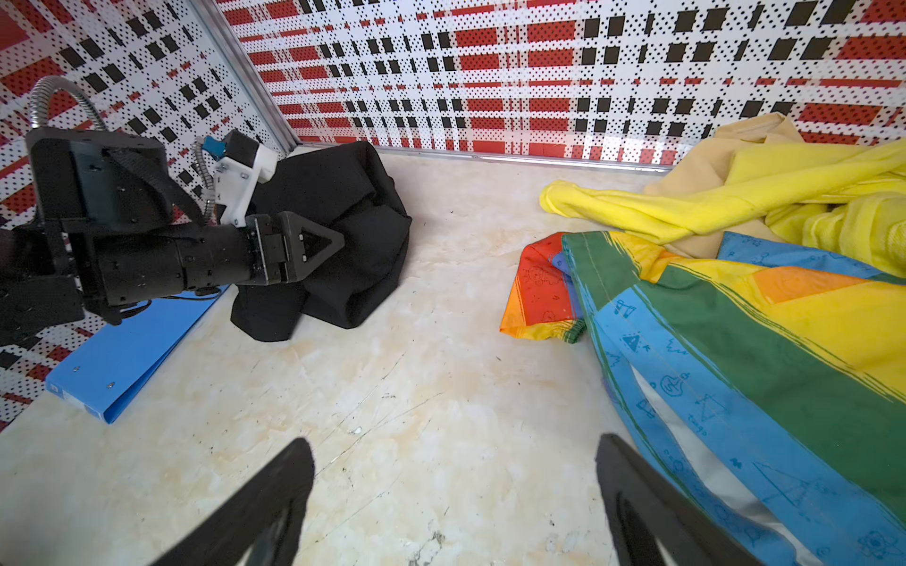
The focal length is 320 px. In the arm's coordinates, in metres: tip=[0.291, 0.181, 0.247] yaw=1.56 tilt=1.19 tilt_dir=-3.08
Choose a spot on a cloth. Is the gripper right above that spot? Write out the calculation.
Cloth: at (542, 313)
Going straight down, the gripper lands at: (504, 530)
Offset right in the image ≈ 0.064 m
Offset up in the image ≈ 0.181 m
Image right, in the arm's axes = (cos(yaw), sin(yaw)) = (cos(1.56), sin(1.56)) = (0.011, 1.000)
Image up, in the arm's axes = (-sin(yaw), cos(yaw)) = (-1.000, 0.011)
Move = offset right × image right + offset up × image up = 0.064 × (0.011, 1.000) + 0.181 × (-1.000, 0.011) = (-0.180, 0.066) m
Goal = tip + move = (0.291, 0.181) + (-0.180, 0.066) = (0.111, 0.247) m
Length of the move = √((-0.180)² + 0.066²) = 0.192 m
Lined up (within 0.02 m)? 0.192 ≥ 0.02, so no
